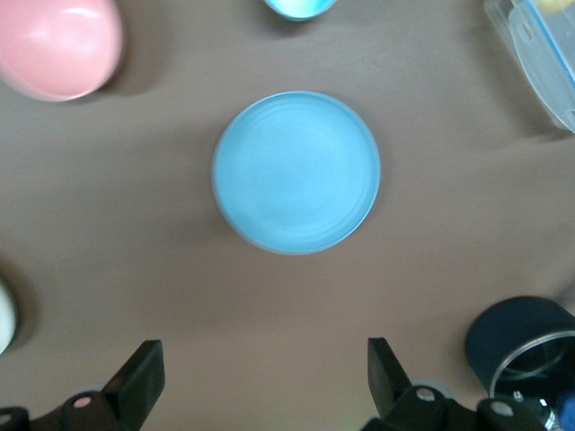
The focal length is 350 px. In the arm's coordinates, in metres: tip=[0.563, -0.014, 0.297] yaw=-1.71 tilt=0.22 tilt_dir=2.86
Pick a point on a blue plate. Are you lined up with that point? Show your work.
Blue plate: pixel (296, 172)
Spot straight below the gripper: (286, 185)
Offset right in the image ≈ 0.014 m
Offset up in the image ≈ 0.017 m
Image right, in the arm's axes = (cos(yaw), sin(yaw)) = (cos(-1.71), sin(-1.71)) = (-0.139, -0.990)
Image up, in the arm's axes = (-sin(yaw), cos(yaw)) = (0.990, -0.139)
Move = offset right * image right + offset up * image up = 0.014 * (-0.139, -0.990) + 0.017 * (0.990, -0.139) = (0.015, -0.016) m
Target = tip + move = (0.563, -0.014) + (0.015, -0.016) = (0.578, -0.030) m
Length of the move = sqrt(0.015^2 + (-0.016)^2) = 0.022 m
Lined up (within 0.02 m)? 0.022 >= 0.02, so no
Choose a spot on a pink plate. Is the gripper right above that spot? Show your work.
Pink plate: pixel (60, 45)
Spot straight below the gripper: (286, 185)
Offset right in the image ≈ -0.253 m
Offset up in the image ≈ 0.168 m
Image right, in the arm's axes = (cos(yaw), sin(yaw)) = (cos(-1.71), sin(-1.71)) = (-0.139, -0.990)
Image up, in the arm's axes = (-sin(yaw), cos(yaw)) = (0.990, -0.139)
Move = offset right * image right + offset up * image up = -0.253 * (-0.139, -0.990) + 0.168 * (0.990, -0.139) = (0.201, 0.227) m
Target = tip + move = (0.563, -0.014) + (0.201, 0.227) = (0.764, 0.213) m
Length of the move = sqrt(0.201^2 + 0.227^2) = 0.303 m
Lined up (within 0.02 m)? 0.303 >= 0.02, so no
